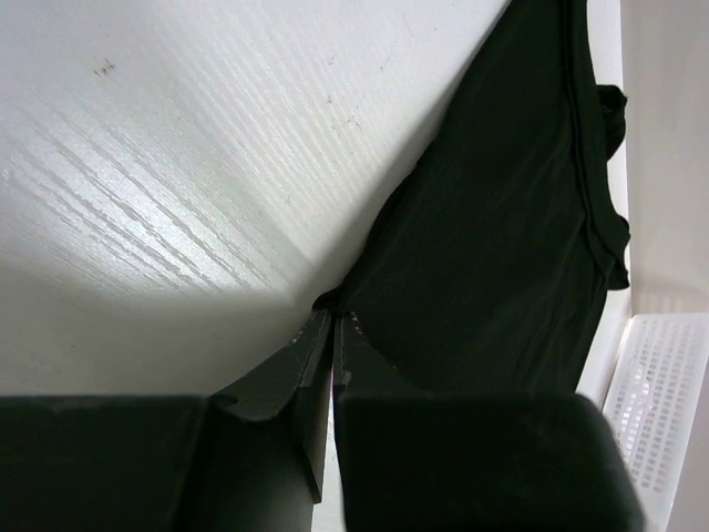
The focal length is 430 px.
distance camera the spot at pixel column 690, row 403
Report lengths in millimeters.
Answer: 578
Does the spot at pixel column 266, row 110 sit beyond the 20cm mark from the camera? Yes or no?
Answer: No.
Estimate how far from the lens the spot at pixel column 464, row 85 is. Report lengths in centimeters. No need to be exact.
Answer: 19
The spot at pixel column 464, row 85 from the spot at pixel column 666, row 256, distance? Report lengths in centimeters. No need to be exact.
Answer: 58
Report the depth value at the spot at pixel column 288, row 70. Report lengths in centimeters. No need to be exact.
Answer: 12
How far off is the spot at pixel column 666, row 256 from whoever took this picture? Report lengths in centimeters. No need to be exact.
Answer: 61
